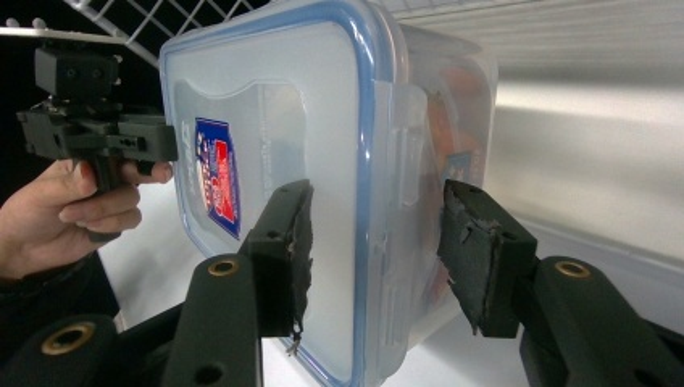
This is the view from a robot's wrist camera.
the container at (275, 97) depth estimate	12.0 cm
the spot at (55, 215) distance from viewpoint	27.3 cm
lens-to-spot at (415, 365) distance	18.3 cm
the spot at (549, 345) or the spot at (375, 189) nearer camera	the spot at (549, 345)
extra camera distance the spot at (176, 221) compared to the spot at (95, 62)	14.3 cm
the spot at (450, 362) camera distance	17.4 cm
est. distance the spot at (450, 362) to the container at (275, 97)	15.0 cm
